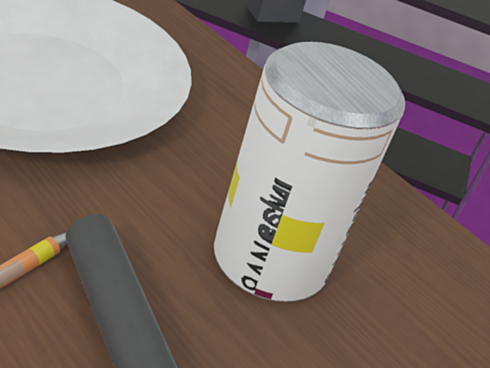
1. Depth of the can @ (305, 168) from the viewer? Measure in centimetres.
around 30.6 centimetres
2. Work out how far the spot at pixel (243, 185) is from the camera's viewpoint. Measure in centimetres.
around 33.5 centimetres
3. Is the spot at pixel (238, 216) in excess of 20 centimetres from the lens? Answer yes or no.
yes
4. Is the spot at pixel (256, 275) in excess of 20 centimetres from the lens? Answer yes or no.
yes
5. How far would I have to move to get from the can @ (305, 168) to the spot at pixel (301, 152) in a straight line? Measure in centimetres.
around 0.8 centimetres
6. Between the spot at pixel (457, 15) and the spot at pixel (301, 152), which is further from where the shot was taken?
the spot at pixel (457, 15)
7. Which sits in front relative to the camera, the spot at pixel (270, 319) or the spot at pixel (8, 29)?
the spot at pixel (270, 319)
